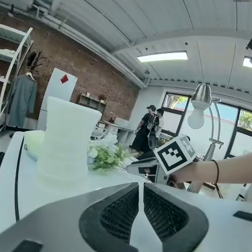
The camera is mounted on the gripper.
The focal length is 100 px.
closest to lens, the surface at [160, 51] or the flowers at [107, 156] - The flowers at [107, 156]
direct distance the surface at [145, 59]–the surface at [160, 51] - 0.46 m
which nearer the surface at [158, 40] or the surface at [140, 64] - The surface at [158, 40]
